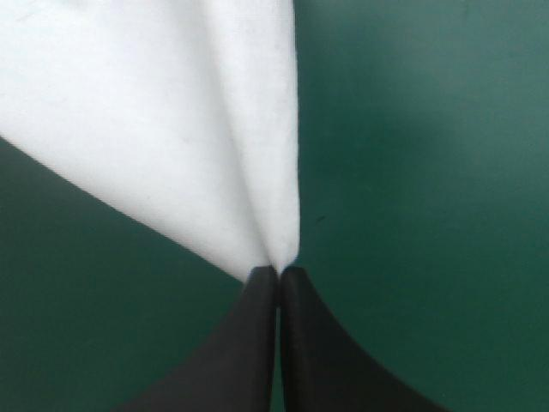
Operator: Distance from point [423, 352] to point [82, 244]?
(A) 9 centimetres
(B) 4 centimetres
(C) 17 centimetres
Robot: (C) 17 centimetres
Operator: Camera-to-point [423, 352] range?
(A) 21 centimetres
(B) 12 centimetres
Robot: (A) 21 centimetres
Operator: does point [336, 177] sit closer to the lens than point [243, 331] does
(A) No
(B) Yes
Robot: (A) No
Operator: At what distance from the camera does point [533, 138] appear?
(A) 50 centimetres
(B) 17 centimetres
(C) 29 centimetres
(D) 87 centimetres
Robot: (B) 17 centimetres
